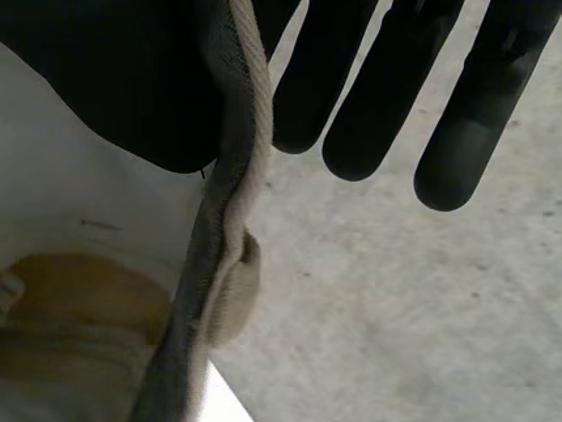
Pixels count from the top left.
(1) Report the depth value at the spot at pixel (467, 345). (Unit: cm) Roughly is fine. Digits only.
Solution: 51
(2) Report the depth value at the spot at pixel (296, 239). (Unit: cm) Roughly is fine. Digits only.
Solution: 55
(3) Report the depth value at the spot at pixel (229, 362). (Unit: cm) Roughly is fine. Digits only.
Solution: 56
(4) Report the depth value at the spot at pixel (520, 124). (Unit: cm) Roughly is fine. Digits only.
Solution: 51
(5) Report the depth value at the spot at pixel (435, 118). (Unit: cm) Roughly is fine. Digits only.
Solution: 53
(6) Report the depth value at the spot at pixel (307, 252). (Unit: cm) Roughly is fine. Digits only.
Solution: 55
